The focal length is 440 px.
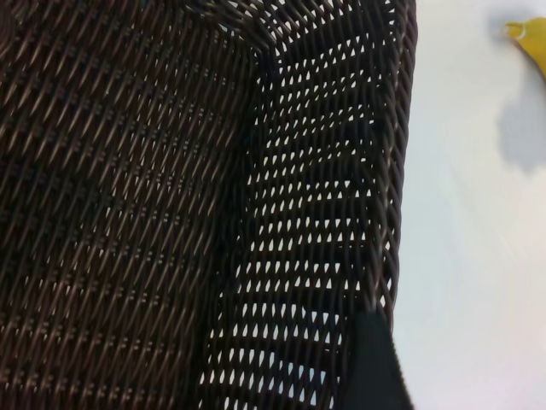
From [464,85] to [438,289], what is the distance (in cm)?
16.7

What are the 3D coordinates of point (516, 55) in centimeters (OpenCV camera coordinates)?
(21.5, -12.4, 40.1)

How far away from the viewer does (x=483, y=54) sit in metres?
0.38

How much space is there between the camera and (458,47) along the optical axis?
365 mm

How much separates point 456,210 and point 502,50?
159 millimetres

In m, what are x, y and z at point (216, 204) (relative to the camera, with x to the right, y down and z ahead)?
(-0.035, 0.006, 0.247)

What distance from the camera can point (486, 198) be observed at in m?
0.36

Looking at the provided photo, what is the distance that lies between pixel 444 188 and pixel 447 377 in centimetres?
13.7

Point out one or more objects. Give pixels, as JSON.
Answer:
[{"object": "banana", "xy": [529, 39]}]

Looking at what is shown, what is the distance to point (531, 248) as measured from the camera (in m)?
0.38

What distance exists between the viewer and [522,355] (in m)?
0.36

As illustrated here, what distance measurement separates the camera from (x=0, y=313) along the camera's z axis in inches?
7.42

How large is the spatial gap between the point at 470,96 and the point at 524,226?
12.1 centimetres

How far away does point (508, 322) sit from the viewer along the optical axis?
0.35 meters

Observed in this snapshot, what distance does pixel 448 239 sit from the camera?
33.3cm
